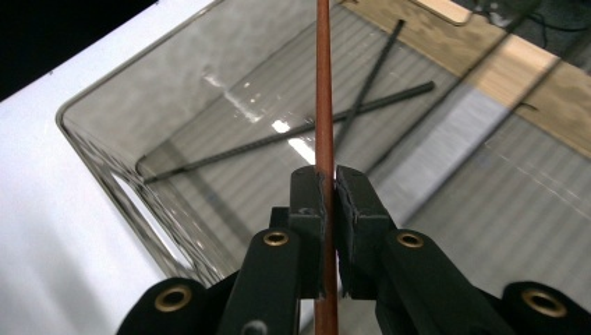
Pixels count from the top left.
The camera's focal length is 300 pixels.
Question: The spot at pixel (568, 268) and the spot at pixel (128, 211): which one is nearer to the camera? Answer in a sentence.
Answer: Between the spot at pixel (568, 268) and the spot at pixel (128, 211), the lens is nearest to the spot at pixel (128, 211).

Question: I want to know how far the spot at pixel (202, 170) is from the camera. Answer in a sentence.
Answer: The spot at pixel (202, 170) has a depth from the camera of 9.2 in.

Question: Let me check the distance from the spot at pixel (128, 211) to the spot at pixel (568, 268). Answer in a sentence.
Answer: distance from the spot at pixel (128, 211) to the spot at pixel (568, 268) is roughly 10.2 in

Question: Compute the depth of the spot at pixel (389, 97) in camera coordinates. Answer in a sentence.
Answer: The depth at the spot at pixel (389, 97) is 9.4 in.

Question: depth of the spot at pixel (478, 115)
Answer in a sentence.
Answer: In camera coordinates, the spot at pixel (478, 115) has a depth of 9.1 in.

